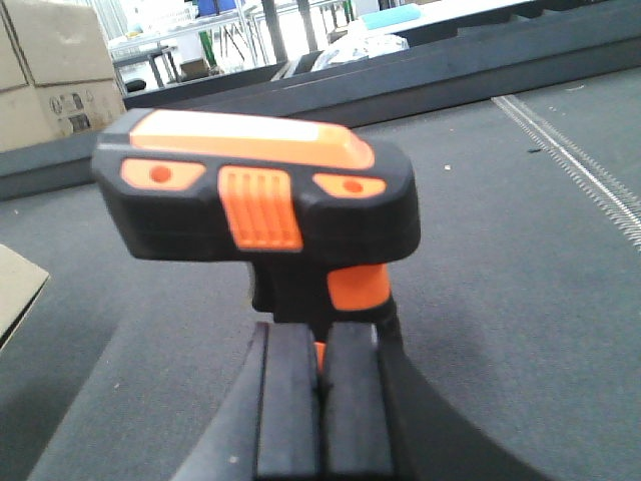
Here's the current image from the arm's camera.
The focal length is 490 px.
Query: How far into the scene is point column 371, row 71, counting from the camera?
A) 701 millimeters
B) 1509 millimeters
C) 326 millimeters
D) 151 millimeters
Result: A) 701 millimeters
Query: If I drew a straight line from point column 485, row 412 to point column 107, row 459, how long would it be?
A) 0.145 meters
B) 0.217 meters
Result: B) 0.217 meters
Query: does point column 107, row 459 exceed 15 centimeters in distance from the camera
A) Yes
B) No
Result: A) Yes
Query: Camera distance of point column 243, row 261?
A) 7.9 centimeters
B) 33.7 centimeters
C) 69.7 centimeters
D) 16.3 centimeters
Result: D) 16.3 centimeters
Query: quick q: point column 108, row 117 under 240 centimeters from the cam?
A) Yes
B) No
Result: A) Yes
